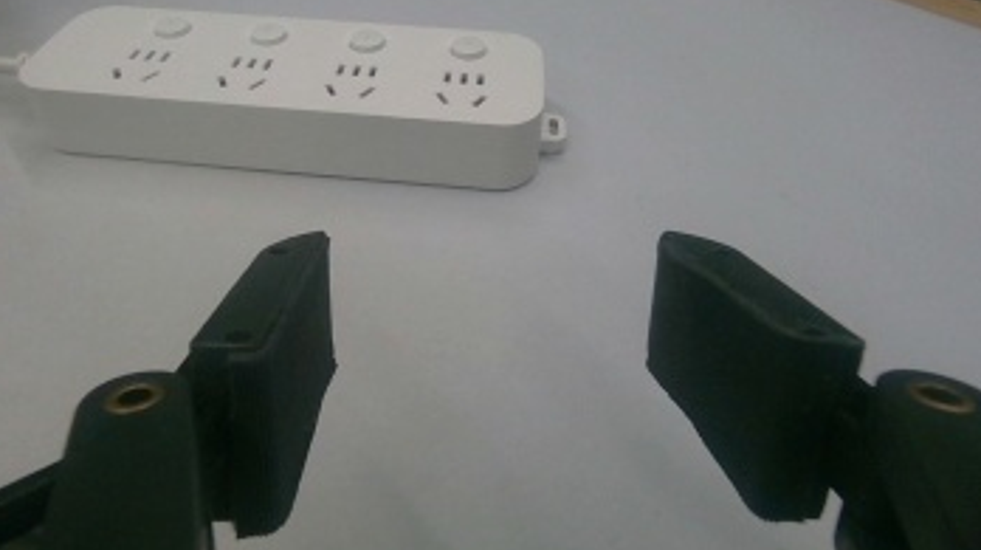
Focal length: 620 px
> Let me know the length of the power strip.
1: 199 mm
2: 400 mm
1
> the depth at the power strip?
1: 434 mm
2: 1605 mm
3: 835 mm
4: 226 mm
4
